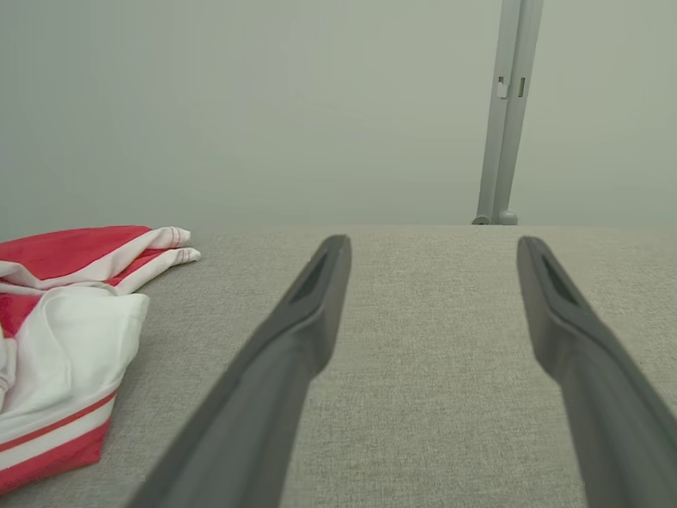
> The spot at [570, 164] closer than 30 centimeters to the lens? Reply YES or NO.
NO
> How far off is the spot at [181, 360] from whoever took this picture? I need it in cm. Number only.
31.0
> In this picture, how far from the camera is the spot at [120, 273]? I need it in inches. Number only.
15.8
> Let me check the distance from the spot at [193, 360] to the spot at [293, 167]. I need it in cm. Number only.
51.8
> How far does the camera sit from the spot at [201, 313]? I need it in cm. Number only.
35.3
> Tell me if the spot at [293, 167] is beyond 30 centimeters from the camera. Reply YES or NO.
YES
